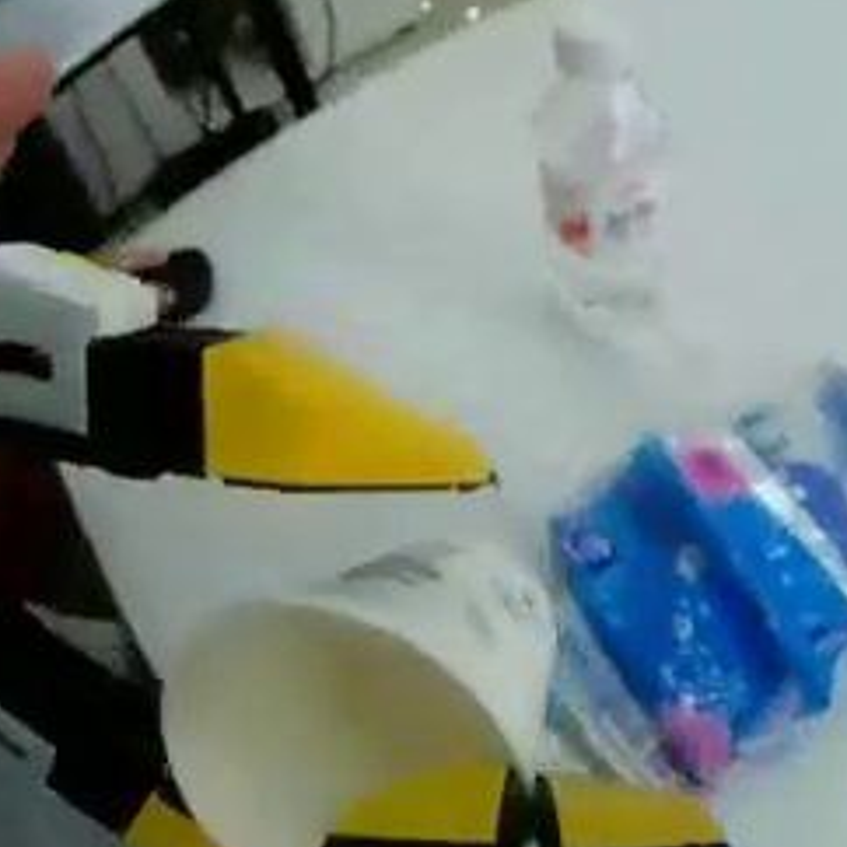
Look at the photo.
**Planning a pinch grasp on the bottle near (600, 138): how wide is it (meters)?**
Around 0.054 meters.

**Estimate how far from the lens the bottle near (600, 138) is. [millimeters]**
Around 294 millimeters.

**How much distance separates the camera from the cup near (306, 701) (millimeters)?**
Around 118 millimeters.

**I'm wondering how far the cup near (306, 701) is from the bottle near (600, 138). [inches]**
Around 10.1 inches.

